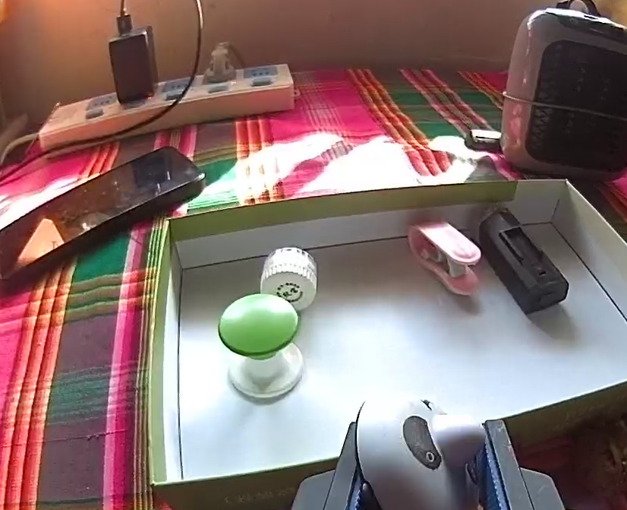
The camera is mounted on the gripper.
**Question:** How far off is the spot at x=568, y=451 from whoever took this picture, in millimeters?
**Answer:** Roughly 164 mm from the viewpoint.

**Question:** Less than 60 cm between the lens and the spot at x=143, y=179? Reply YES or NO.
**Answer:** YES

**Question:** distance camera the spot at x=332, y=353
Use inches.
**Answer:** About 8.3 in from the camera.

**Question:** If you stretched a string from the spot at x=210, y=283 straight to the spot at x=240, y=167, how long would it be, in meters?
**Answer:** Approximately 0.122 m.

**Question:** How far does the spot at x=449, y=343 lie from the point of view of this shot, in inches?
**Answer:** 8.4 in, roughly.

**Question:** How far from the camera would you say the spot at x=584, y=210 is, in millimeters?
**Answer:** I'd say 246 mm.

